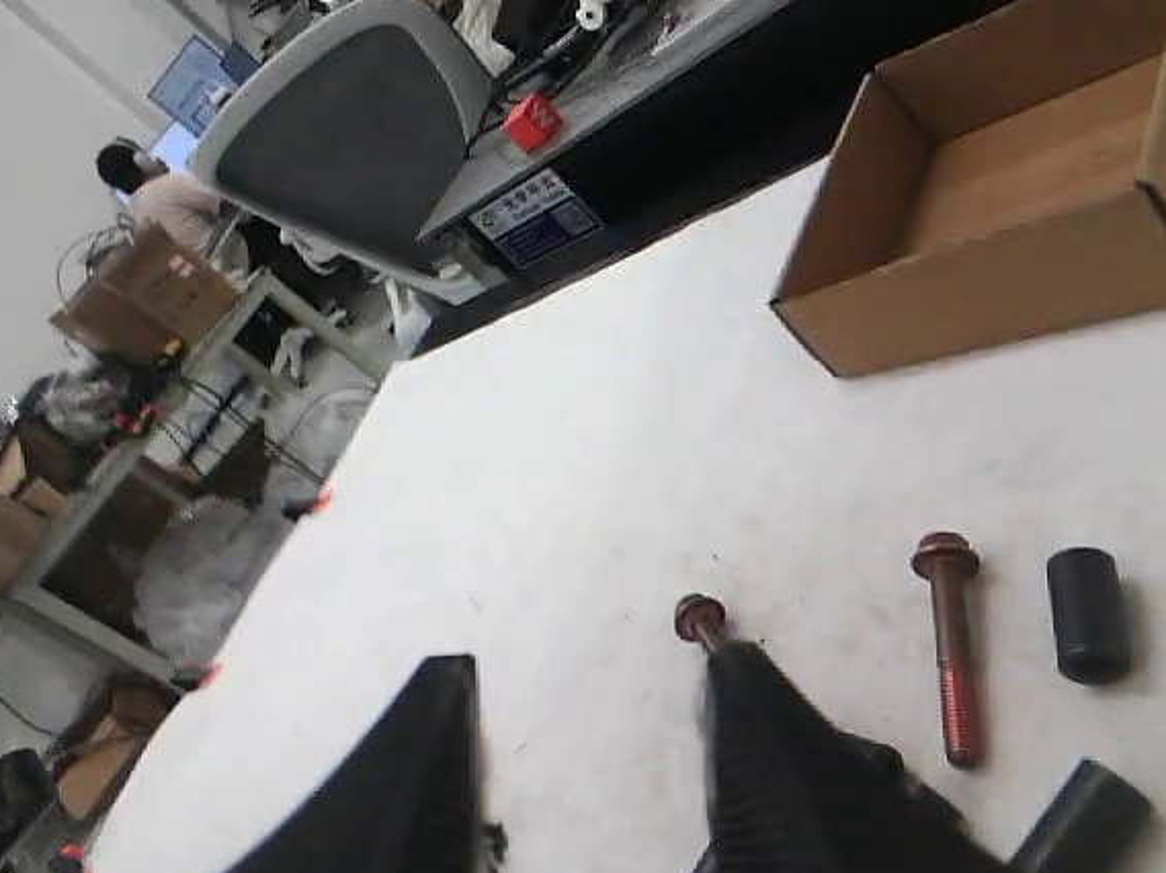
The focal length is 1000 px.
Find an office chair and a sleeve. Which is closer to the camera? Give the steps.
Office chair: pixel (341, 123), depth ~ 116.7 cm
Sleeve: pixel (1087, 613), depth ~ 28.1 cm
Comparison: 28.1 < 116.7
Closer to the camera: sleeve
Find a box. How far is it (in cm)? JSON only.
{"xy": [986, 265], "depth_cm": 37.4}
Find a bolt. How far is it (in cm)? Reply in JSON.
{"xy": [947, 646], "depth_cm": 31.5}
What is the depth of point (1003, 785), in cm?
28.0
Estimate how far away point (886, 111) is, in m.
0.532
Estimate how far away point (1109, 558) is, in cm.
29.3
